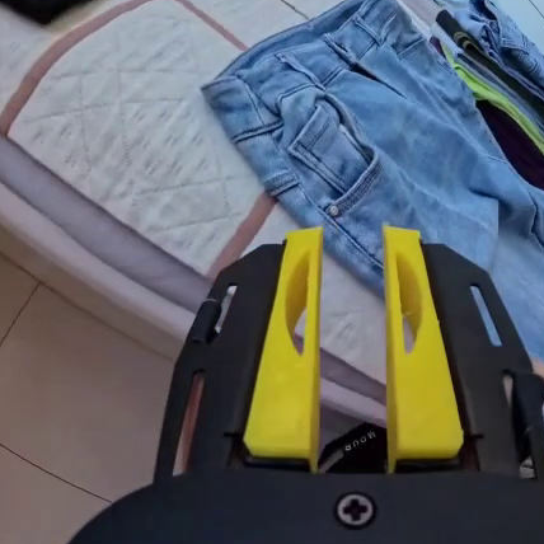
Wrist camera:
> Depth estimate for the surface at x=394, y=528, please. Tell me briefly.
1.8 inches.
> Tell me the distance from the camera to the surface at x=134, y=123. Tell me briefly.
The surface at x=134, y=123 sits about 9.5 inches away.
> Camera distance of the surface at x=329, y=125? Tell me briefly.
10.5 inches, roughly.
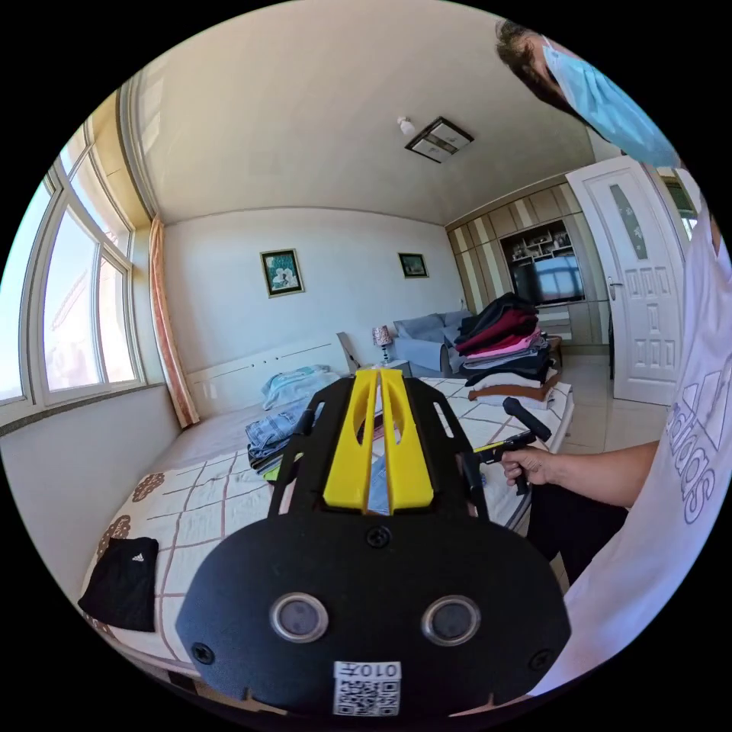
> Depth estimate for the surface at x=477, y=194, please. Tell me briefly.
112.8 inches.
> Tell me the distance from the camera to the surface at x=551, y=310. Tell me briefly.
The surface at x=551, y=310 sits about 124.0 inches away.
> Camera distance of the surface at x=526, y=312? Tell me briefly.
28.0 inches, roughly.
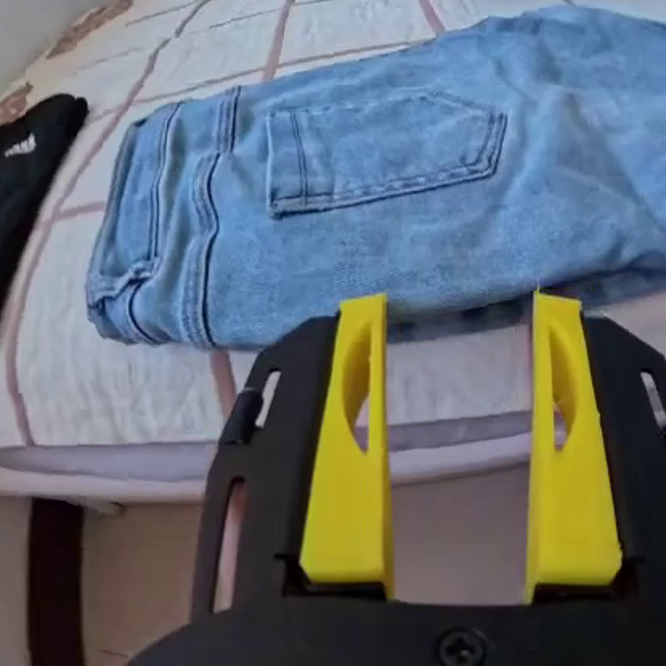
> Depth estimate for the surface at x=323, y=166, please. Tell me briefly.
11.1 inches.
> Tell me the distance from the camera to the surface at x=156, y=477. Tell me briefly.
The surface at x=156, y=477 sits about 13.6 inches away.
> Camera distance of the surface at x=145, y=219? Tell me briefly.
12.1 inches, roughly.
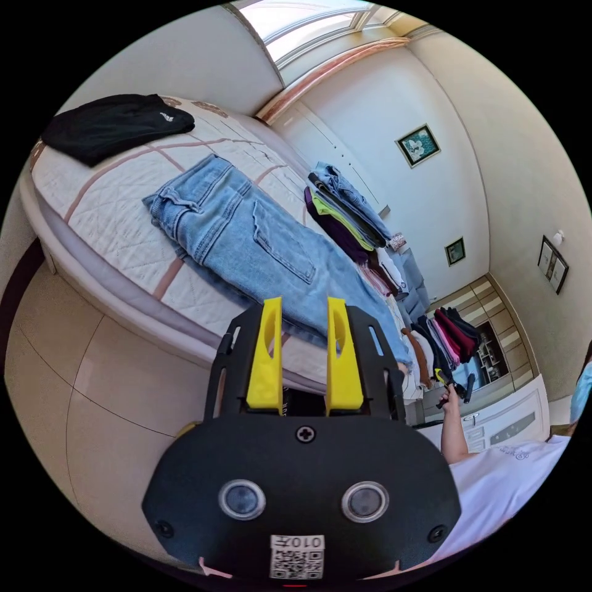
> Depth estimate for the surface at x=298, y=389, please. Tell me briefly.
17.0 inches.
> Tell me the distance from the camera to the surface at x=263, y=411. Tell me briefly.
The surface at x=263, y=411 sits about 2.4 inches away.
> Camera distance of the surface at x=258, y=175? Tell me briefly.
18.6 inches, roughly.
